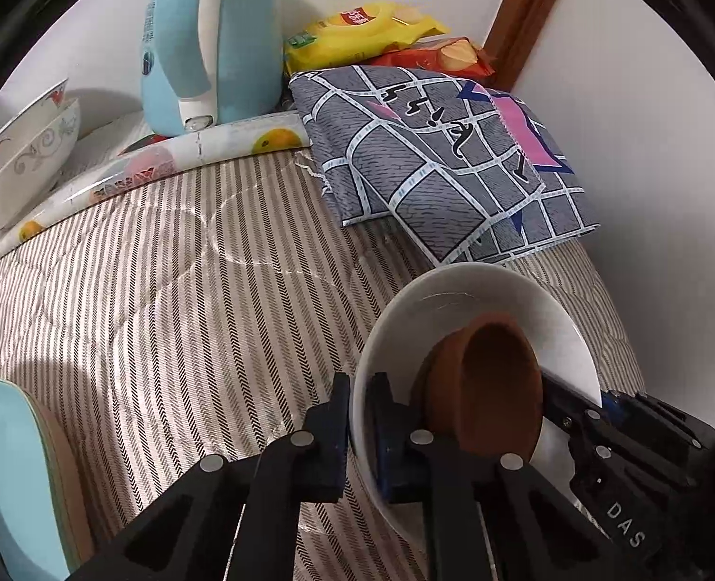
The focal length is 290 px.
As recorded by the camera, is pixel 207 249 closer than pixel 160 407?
No

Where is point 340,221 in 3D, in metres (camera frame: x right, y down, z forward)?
(-0.011, -0.045, 0.185)

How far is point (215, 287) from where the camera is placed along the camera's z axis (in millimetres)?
152

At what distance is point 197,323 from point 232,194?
0.322 ft

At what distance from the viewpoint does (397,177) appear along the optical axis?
0.144 m

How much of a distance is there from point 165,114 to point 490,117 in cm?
28.1

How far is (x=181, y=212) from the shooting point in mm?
172

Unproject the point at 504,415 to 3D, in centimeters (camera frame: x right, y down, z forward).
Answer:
(6.9, 5.7, 11.5)

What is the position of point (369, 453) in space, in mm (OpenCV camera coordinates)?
(4, 49, 79)

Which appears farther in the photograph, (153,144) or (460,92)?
(460,92)

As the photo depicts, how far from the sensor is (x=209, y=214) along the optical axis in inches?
6.89

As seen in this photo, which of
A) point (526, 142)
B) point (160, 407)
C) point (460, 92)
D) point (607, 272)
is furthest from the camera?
point (607, 272)

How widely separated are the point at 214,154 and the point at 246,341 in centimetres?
14.6

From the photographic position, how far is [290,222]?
18.2 cm

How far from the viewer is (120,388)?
0.111m

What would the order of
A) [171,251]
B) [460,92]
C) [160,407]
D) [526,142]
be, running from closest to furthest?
[160,407], [171,251], [460,92], [526,142]

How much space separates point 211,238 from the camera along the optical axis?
0.548 feet

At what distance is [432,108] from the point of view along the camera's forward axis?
19.3 cm

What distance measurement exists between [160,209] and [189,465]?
170 millimetres

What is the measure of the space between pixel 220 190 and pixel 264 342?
0.122m

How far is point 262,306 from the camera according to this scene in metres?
0.151

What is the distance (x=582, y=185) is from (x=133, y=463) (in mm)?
556

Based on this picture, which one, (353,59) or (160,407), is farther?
(353,59)
